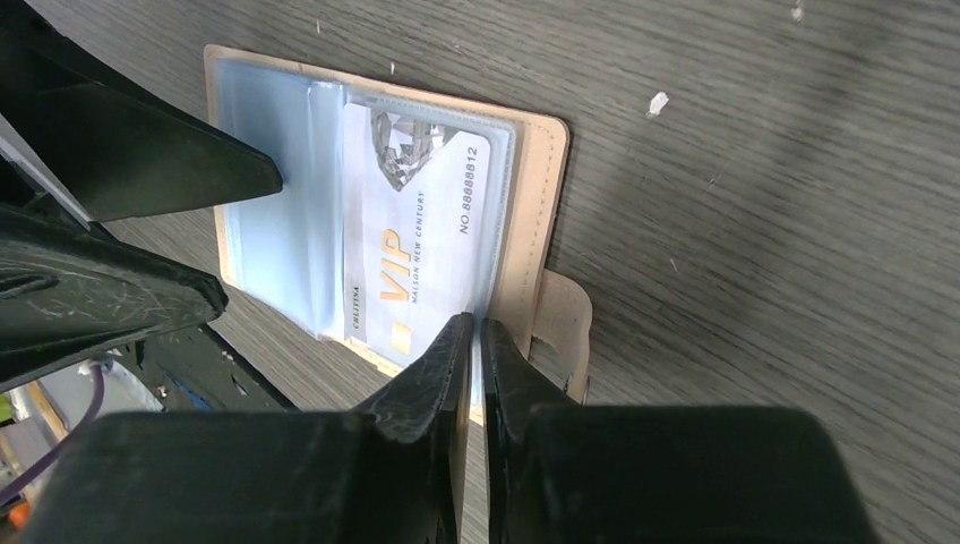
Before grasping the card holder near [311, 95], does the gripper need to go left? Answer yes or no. Yes.
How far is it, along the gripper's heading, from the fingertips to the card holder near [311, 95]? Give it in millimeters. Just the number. 69
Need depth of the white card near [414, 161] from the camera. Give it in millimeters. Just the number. 145
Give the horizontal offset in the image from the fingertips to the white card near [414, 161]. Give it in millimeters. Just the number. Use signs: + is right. -17
